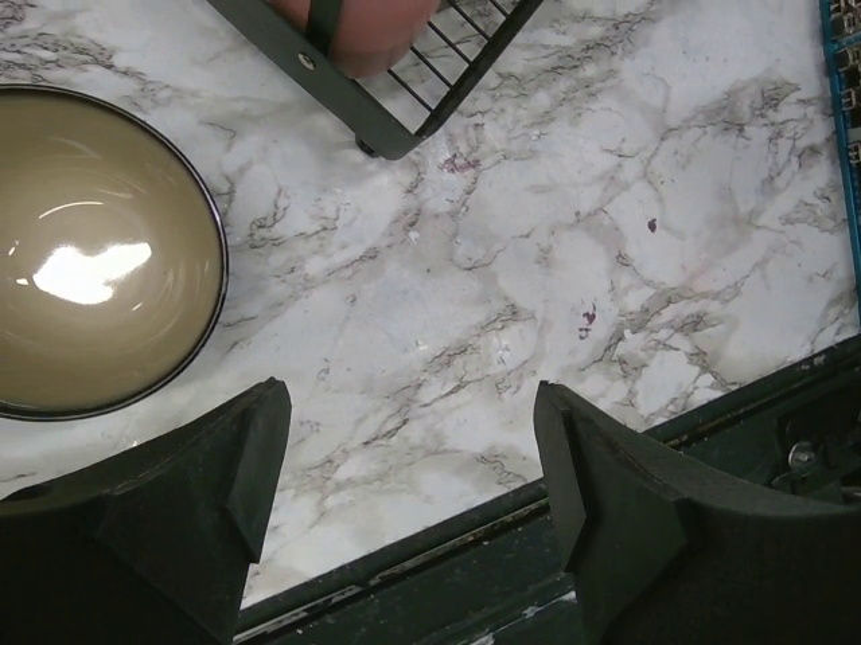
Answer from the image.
* **remaining stroke from the jaw tips to the rack located at column 471, row 34:** 24.9 centimeters
* **the rack located at column 471, row 34 lateral displacement from the gripper axis:** right by 2.8 centimeters
* **jaw tip to the tan-lined bowl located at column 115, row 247 distance:** 18.5 centimeters
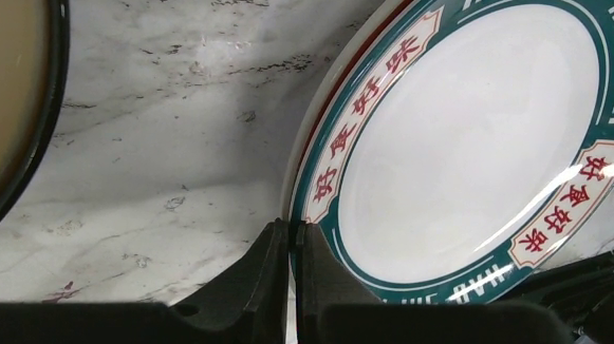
* **remaining stroke from the jaw tips to the teal plate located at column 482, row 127:** 6.3 centimeters
* **the teal plate lateral displacement from the gripper axis:** right by 8.7 centimeters
